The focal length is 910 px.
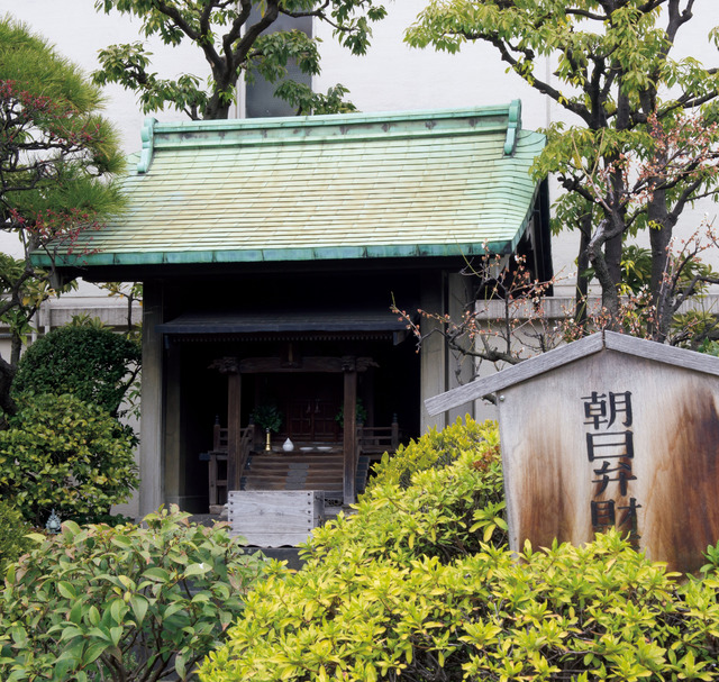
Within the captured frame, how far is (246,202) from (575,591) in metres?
8.67

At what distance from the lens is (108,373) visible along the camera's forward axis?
1200cm

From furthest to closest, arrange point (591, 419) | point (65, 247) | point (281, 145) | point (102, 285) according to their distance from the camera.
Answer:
point (102, 285) → point (281, 145) → point (65, 247) → point (591, 419)

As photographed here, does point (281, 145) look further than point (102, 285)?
No

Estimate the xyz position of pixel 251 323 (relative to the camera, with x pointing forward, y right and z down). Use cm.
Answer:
(1110, -133, -22)

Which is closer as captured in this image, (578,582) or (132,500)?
(578,582)

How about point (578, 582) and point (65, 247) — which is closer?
point (578, 582)

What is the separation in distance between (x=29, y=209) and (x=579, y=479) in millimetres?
8029

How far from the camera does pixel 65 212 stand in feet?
35.3

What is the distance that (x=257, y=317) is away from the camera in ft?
37.1

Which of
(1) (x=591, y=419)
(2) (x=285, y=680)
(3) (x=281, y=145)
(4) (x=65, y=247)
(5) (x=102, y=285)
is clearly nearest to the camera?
(2) (x=285, y=680)

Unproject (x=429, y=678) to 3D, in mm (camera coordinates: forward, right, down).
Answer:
(4031, 312, 1497)

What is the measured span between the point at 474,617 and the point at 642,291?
10168 mm

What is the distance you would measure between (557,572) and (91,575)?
2.59 meters

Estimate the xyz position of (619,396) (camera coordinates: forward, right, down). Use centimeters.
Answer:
(478, 137, 29)

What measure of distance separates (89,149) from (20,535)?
213 inches

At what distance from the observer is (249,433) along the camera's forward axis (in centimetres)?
1205

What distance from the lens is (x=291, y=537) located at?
1048 cm

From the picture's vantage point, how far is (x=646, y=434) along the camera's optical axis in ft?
15.5

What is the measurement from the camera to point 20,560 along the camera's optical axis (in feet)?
17.6

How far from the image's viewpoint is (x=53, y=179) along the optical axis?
35.6 ft

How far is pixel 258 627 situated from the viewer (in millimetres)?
4188

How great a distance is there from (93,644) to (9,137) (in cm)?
738
